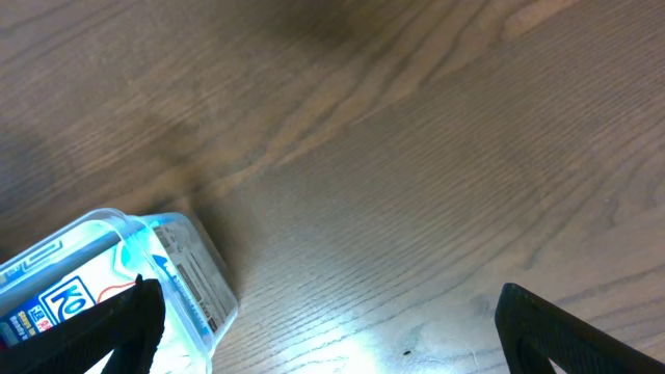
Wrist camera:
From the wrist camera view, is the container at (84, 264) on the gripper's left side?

Yes.

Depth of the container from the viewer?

It's about 11.0 in away.

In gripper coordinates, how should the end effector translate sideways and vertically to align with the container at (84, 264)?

Move the gripper 8.1 in to the left and 4.1 in down.

